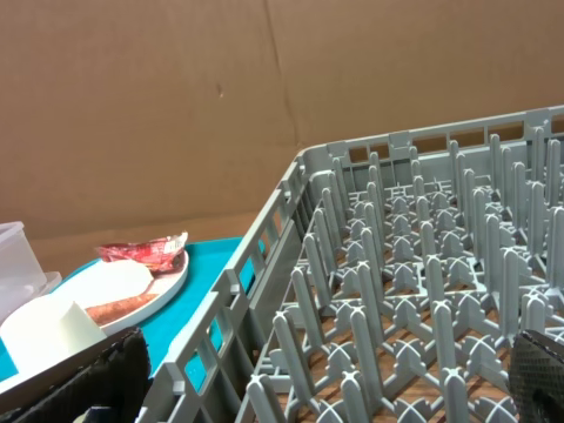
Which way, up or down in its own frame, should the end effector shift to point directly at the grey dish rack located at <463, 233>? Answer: down
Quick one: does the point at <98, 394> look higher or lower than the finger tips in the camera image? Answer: lower
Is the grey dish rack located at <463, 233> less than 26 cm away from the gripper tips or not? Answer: no
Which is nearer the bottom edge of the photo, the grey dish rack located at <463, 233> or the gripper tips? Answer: the gripper tips
